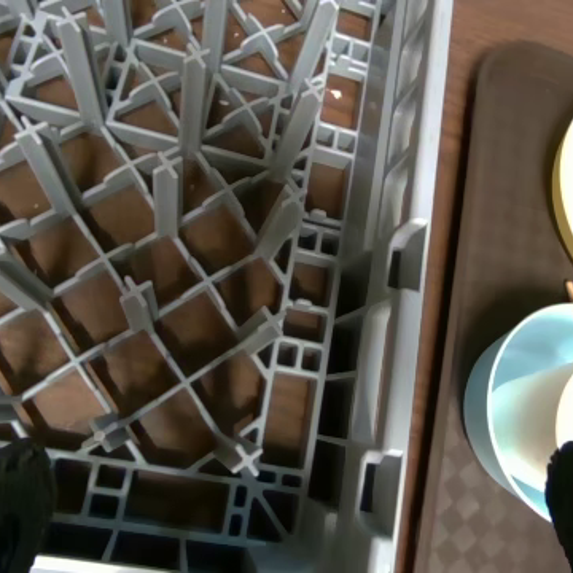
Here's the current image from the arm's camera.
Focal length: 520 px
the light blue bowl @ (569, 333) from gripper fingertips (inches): 10.3
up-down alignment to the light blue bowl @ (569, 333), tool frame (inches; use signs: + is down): 3.4
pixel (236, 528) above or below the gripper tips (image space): below
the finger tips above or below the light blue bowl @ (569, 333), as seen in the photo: below
